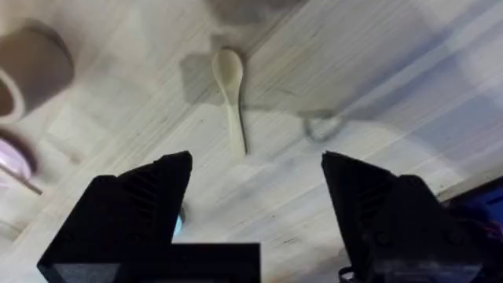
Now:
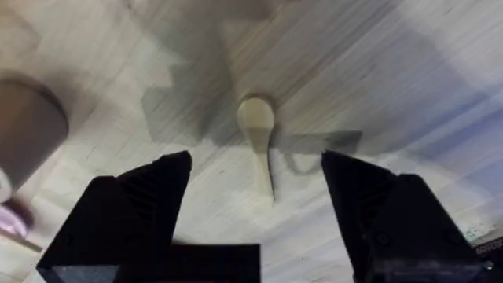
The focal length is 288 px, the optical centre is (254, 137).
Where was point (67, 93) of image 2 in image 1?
[75, 41]
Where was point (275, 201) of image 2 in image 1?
[247, 154]
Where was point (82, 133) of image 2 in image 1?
[85, 79]
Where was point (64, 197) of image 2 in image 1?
[65, 142]
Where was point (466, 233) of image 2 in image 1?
hidden
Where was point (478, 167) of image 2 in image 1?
[419, 124]
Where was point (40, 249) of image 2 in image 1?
[41, 194]
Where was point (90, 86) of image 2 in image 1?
[94, 35]
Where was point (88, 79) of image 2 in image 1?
[93, 28]
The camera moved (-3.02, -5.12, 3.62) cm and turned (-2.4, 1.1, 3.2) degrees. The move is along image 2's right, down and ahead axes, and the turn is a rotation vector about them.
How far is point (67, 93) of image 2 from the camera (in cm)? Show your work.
Match in image 1: (75, 41)
Lens distortion: small
Corrected for the turn = (75, 41) rotated by (2.4, -1.1, -3.2) degrees = (59, 37)
Shift in y = 37 - 93 = -56 px
Pixels from centre = 37 - 137 = -100 px
Depth = (focal length * move down - pixels from centre * move ahead) / shift = (288 * (-5.12) - (-100) * 3.62) / (-56) = (-1474.56 - (-362)) / (-56) = -1112.56 / (-56) = 19.9 cm
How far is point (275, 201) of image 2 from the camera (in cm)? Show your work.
Match in image 1: (247, 154)
Lens distortion: small
Corrected for the turn = (247, 154) rotated by (2.4, -1.1, -3.2) degrees = (242, 142)
Shift in y = 142 - 201 = -59 px
Pixels from centre = 142 - 137 = 5 px
Depth = (focal length * move down - pixels from centre * move ahead) / shift = (288 * (-5.12) - 5 * 3.62) / (-59) = (-1474.56 - 18.1) / (-59) = -1492.66 / (-59) = 25.3 cm
